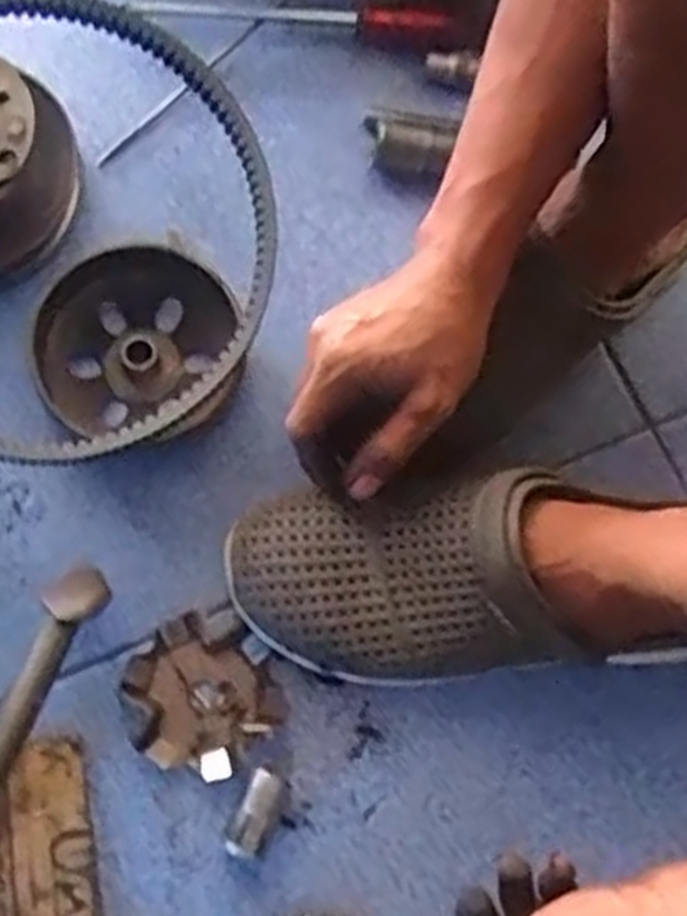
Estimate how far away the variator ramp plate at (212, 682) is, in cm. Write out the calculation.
Opposite edges: (257, 639), (145, 757)
Physical size ~ 8.6 cm
Size in pixels = sqrt((257 - 145)**2 + (757 - 639)**2) = 163 px
Focal length ~ 1040 px
Distance from the camera = focal length * physical size / size in pixels = 1040 * 8.6 / 163 = 54.9 cm
